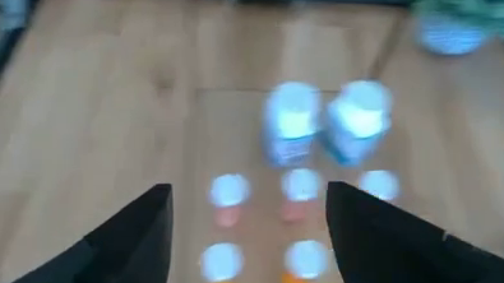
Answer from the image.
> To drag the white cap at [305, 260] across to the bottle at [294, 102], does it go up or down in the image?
up
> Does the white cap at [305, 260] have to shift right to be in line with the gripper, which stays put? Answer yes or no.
no
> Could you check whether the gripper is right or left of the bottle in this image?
left
